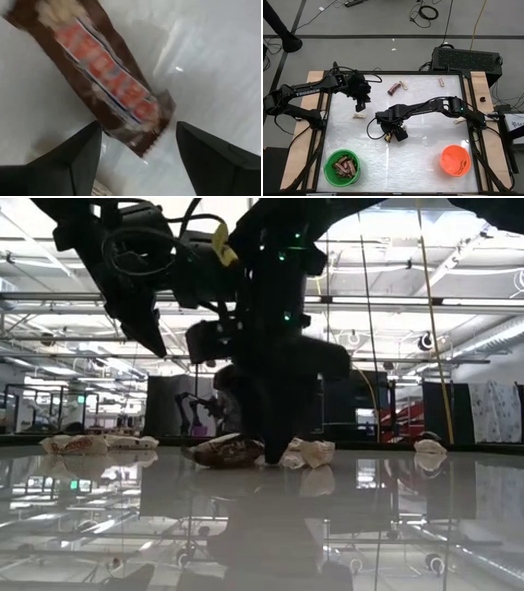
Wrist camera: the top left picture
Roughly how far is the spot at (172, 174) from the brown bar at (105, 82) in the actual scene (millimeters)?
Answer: roughly 85 mm
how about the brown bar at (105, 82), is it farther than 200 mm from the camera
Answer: no
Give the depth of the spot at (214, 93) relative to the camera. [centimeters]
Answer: It's about 11.1 cm away.
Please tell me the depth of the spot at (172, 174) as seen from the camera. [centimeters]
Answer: 12.4 cm from the camera.
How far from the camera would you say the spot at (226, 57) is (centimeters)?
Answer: I'd estimate 10.5 cm.
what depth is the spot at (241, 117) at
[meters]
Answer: Close to 0.116 m.
